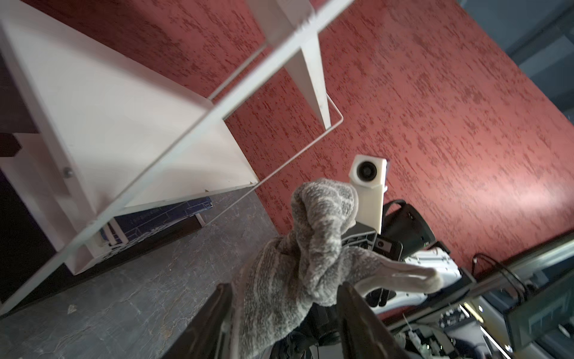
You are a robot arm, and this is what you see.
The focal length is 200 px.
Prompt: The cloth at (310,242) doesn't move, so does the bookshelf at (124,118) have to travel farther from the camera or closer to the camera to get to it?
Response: Closer.

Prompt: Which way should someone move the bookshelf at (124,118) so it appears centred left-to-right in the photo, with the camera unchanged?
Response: Right.

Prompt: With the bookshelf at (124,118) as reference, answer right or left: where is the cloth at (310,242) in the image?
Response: Right.

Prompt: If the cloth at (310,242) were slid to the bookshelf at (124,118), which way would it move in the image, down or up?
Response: Up.

